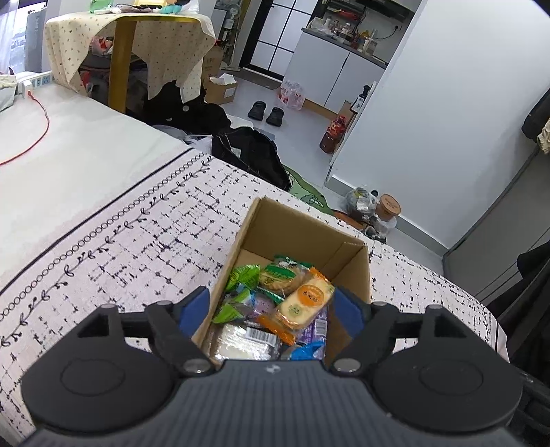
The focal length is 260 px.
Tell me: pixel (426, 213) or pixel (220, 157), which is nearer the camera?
Pixel (220, 157) is nearer.
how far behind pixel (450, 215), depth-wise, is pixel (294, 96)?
Pixel (294, 96) sits 0.84 meters further back.
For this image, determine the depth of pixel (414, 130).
Estimated at 1.09 meters.
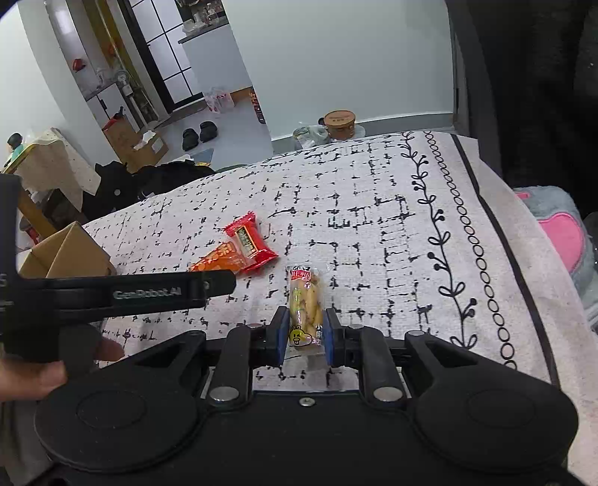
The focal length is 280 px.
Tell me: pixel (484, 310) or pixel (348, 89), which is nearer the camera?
Pixel (484, 310) is nearer.
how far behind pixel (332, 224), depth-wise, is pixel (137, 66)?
Pixel (137, 66) sits 1.95 meters further back.
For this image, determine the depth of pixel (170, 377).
Estimated at 0.06 meters.
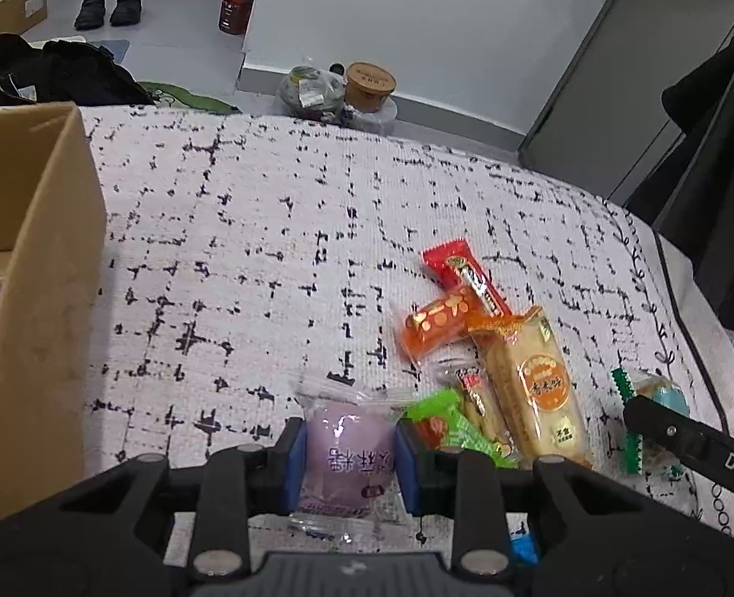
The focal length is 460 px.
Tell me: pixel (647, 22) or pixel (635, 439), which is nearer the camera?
Pixel (635, 439) is nearer.
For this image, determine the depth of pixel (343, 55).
Estimated at 1.18 meters.
